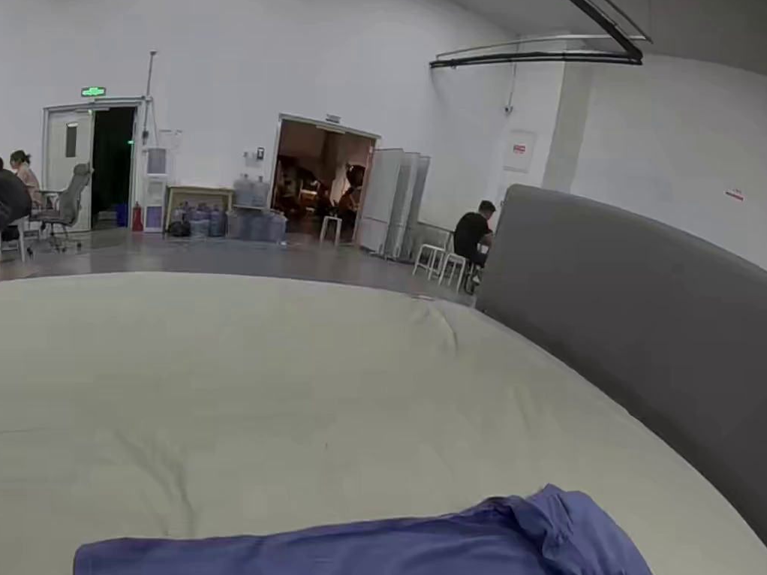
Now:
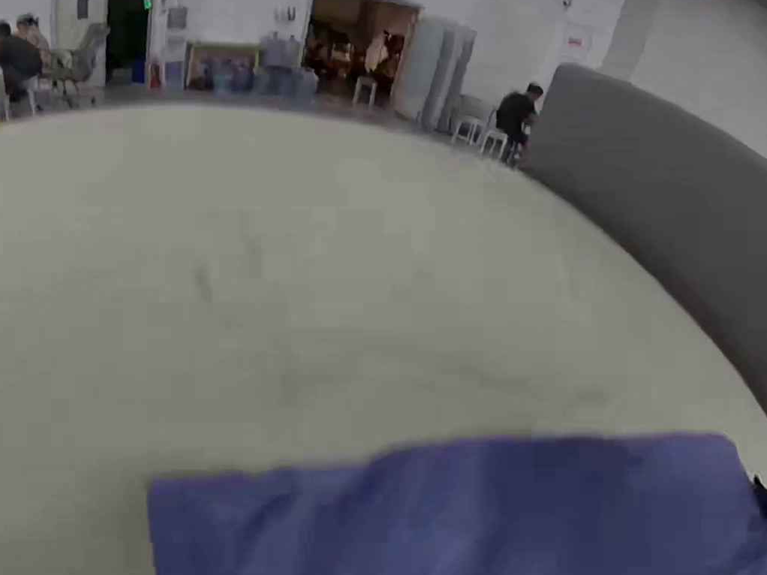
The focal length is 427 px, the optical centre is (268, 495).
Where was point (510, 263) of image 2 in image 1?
[469, 460]
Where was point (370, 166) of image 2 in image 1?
[325, 351]
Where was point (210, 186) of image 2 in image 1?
[155, 410]
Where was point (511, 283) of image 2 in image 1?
[469, 492]
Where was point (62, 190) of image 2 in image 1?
[11, 410]
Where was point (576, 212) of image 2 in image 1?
[537, 348]
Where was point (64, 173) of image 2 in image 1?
[18, 381]
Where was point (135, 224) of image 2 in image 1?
[73, 474]
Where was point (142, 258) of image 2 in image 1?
[75, 531]
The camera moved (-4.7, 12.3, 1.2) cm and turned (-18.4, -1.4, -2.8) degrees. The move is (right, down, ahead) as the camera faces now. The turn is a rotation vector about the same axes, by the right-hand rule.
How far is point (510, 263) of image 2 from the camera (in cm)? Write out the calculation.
Match in image 1: (469, 460)
Lens distortion: too large to triangulate
Estimated depth ~ 46.9 cm
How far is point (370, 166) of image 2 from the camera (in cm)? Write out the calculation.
Match in image 1: (325, 351)
Lens distortion: too large to triangulate
Estimated depth ~ 62.8 cm
